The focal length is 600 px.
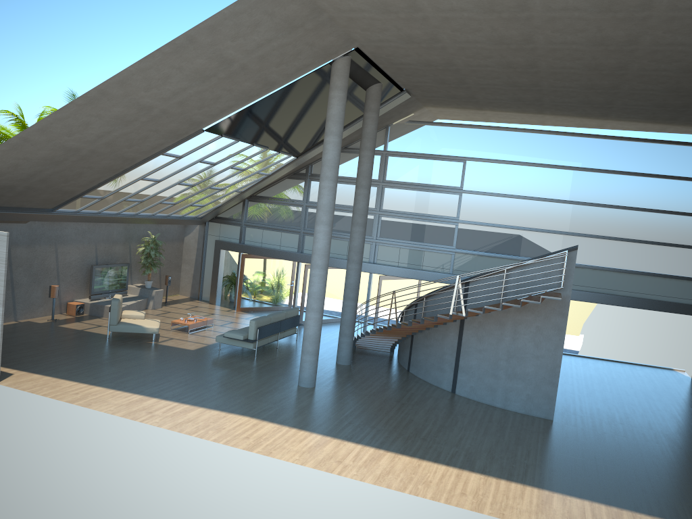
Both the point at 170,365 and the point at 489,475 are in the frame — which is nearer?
the point at 489,475

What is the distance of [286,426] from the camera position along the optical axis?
10.4m

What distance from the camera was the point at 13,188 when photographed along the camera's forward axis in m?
12.7

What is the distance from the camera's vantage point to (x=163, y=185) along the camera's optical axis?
16.0 m

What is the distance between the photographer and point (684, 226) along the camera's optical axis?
1674 centimetres

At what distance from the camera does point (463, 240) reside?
1790 cm

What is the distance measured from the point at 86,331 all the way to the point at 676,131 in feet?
56.5

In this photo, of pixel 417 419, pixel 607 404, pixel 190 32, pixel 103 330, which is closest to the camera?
pixel 190 32

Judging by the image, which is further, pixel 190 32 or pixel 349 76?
pixel 349 76

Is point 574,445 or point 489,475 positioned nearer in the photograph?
point 489,475

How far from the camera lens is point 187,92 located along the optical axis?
1128cm

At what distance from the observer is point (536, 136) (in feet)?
56.8

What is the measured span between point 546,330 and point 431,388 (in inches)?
117

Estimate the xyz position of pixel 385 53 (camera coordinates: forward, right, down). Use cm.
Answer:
(1240, 82, -426)

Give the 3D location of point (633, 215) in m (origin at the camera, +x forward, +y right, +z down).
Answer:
(16.95, 8.13, -1.25)

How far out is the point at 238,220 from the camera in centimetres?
2085

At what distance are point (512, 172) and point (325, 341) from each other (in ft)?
24.0

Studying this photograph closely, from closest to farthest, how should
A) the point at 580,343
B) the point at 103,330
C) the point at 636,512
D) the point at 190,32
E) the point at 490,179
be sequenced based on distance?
1. the point at 636,512
2. the point at 190,32
3. the point at 103,330
4. the point at 490,179
5. the point at 580,343

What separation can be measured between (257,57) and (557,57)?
18.4 ft

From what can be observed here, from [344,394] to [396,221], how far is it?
23.9 feet

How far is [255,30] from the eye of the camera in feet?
32.7

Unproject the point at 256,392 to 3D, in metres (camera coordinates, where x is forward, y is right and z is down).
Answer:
(12.05, -1.80, 2.67)

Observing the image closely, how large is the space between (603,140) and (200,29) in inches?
482
